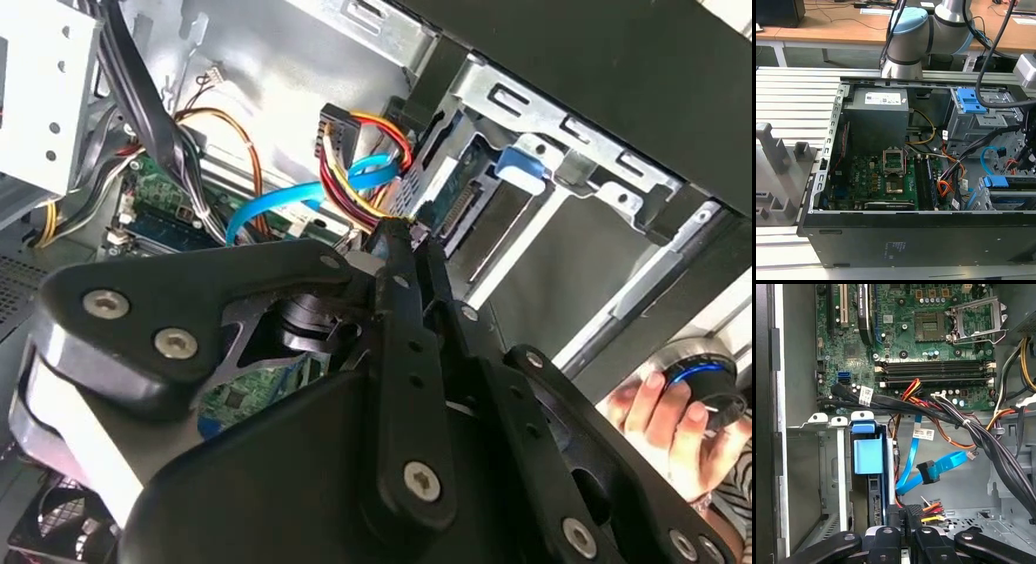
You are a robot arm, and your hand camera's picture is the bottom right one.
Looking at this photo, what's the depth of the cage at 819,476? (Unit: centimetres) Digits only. 32.2
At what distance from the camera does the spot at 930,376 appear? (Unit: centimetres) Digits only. 30.9
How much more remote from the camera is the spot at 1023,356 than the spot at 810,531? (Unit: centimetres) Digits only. 4.5
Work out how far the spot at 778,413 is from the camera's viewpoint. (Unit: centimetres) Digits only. 16.4
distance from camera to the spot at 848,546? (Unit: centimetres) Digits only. 9.8
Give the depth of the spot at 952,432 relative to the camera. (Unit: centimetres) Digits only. 33.0
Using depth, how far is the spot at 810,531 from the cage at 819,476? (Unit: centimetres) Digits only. 8.1
